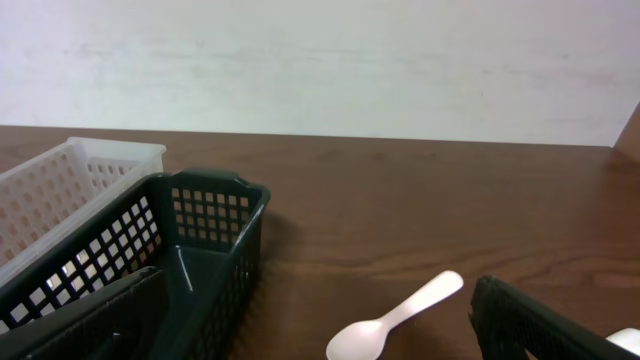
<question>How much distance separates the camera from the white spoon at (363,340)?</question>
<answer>approximately 25.9cm</answer>
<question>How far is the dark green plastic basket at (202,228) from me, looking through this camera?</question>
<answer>approximately 32.8cm</answer>
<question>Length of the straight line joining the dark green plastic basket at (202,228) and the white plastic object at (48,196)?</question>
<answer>approximately 17.0cm</answer>
